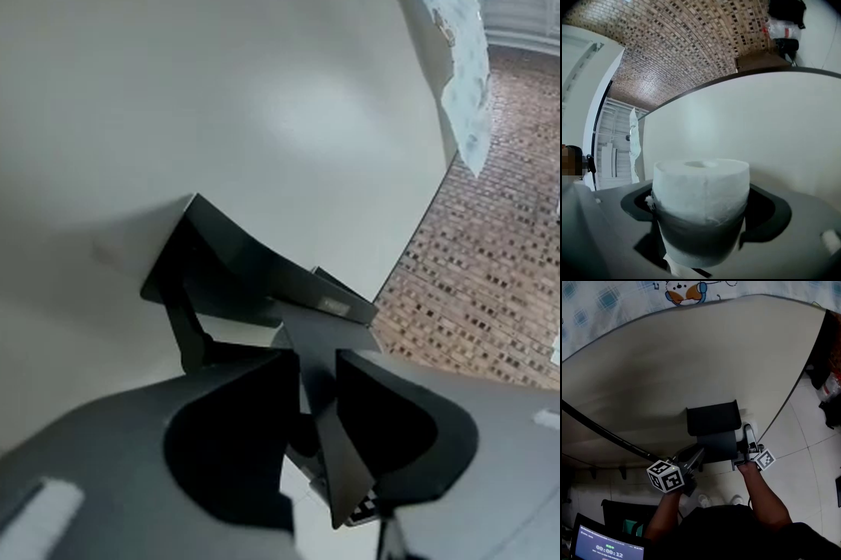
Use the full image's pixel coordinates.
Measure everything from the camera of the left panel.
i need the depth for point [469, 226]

159.0cm

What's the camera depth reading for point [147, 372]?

22.3cm

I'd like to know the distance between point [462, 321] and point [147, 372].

205.5cm

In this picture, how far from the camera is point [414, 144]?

28.6cm

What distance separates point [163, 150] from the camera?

13.8cm

